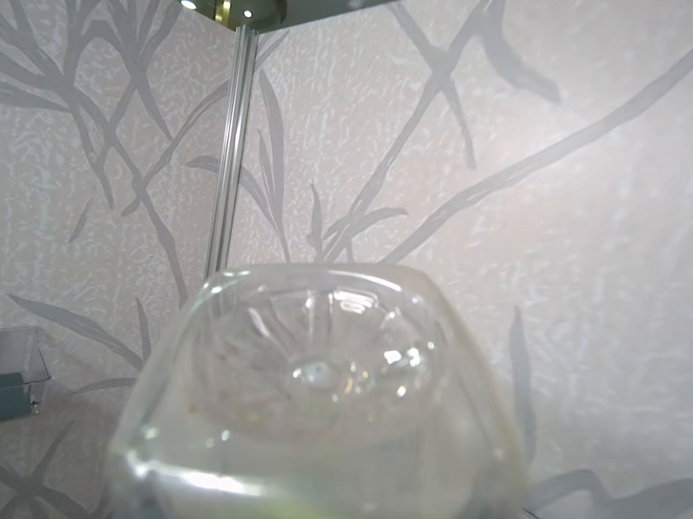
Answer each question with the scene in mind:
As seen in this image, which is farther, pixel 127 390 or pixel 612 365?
pixel 127 390

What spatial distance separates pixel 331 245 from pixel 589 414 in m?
0.372

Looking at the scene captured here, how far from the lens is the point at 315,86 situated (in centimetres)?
60.7

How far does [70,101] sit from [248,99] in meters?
0.305

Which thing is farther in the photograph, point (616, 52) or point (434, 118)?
point (434, 118)

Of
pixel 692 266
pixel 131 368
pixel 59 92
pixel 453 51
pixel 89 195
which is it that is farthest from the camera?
pixel 131 368

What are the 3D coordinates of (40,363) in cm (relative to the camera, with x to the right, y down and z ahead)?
(-46.8, 14.9, 52.9)

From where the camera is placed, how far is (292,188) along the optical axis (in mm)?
646

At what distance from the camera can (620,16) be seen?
0.369 meters

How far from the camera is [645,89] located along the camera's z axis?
361 mm

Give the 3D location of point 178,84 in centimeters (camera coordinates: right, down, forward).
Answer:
(-30.6, -29.8, 63.2)

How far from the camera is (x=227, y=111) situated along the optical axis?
71.5 cm

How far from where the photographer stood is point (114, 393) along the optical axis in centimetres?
67.4

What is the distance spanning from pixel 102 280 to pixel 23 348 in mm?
144

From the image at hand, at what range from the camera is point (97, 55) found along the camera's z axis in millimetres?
528

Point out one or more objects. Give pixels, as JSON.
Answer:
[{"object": "clear plastic bottle", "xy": [314, 425]}]

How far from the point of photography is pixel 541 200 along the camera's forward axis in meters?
0.417

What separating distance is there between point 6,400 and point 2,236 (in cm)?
21.5
